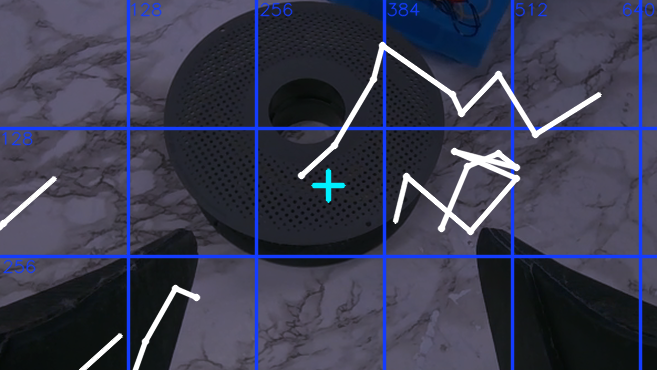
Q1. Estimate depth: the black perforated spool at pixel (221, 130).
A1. 33.3 cm.

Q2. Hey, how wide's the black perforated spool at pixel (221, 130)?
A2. 19.5 cm.

